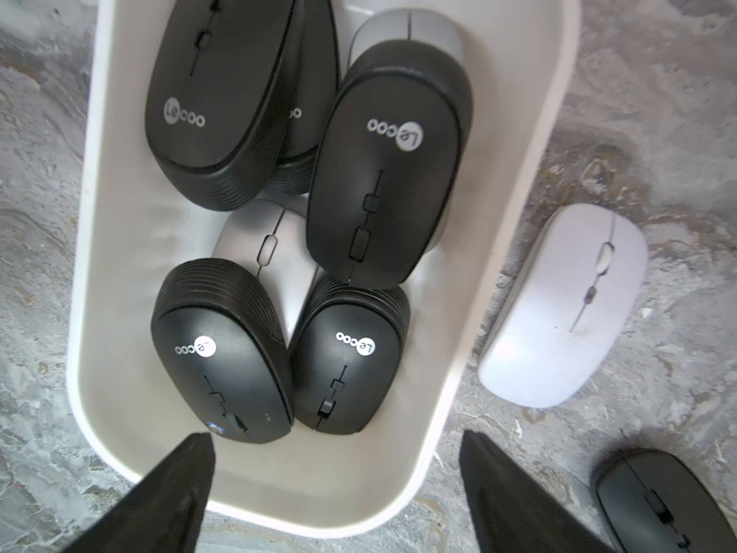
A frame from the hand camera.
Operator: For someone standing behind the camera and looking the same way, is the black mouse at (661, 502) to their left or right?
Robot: right
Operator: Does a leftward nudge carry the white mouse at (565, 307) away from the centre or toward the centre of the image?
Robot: toward the centre
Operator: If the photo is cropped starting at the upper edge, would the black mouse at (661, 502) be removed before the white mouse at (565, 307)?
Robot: no
